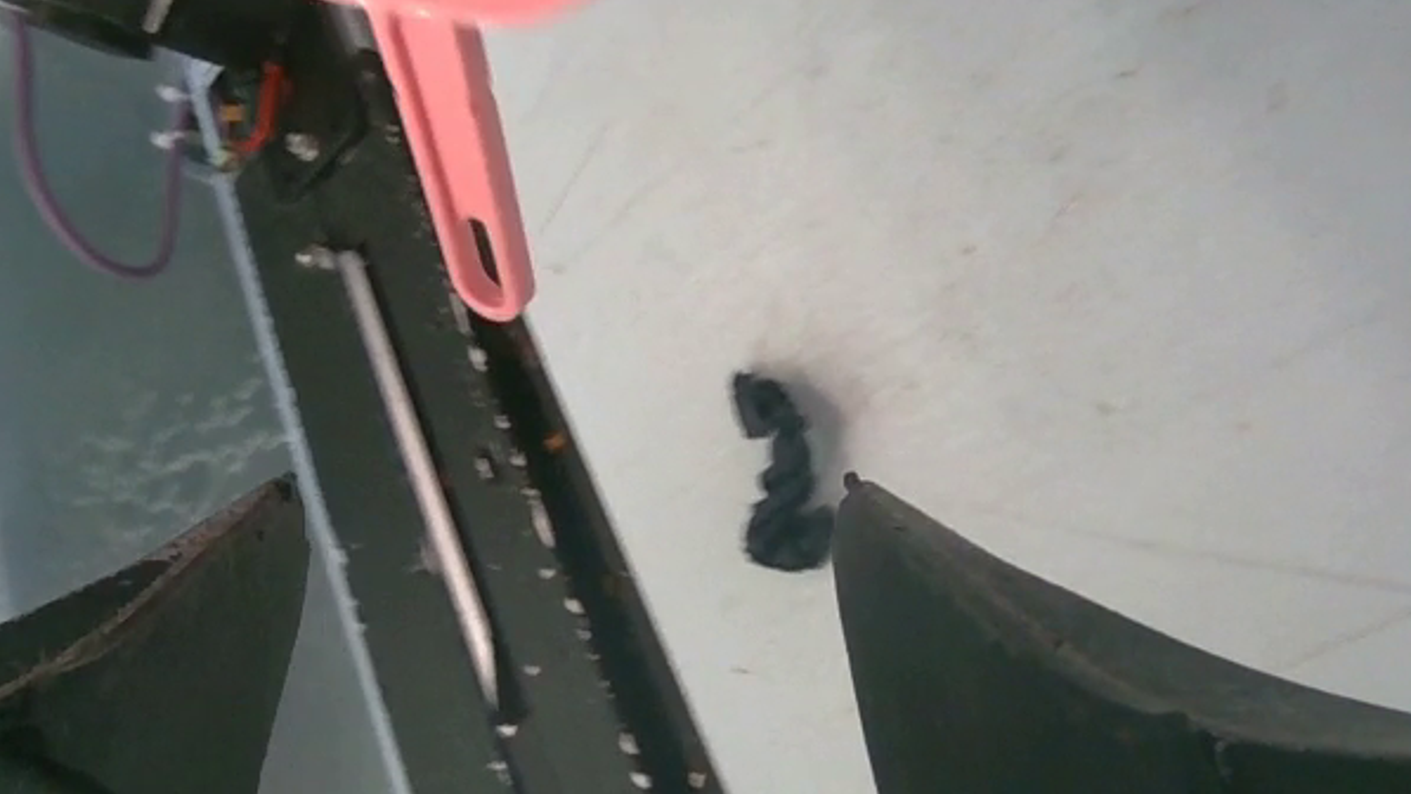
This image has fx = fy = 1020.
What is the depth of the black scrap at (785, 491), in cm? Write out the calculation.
Real size ≈ 5.9 cm
Edge pixels: (777, 383), (792, 569)
Size in pixels = √((792 − 777)² + (569 − 383)²) = 187 px
Distance = focal length × real size / size in pixels = 1020 × 5.9 / 187 = 32.2 cm
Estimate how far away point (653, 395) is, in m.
0.375
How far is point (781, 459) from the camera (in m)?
0.322
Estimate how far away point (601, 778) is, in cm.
37.5
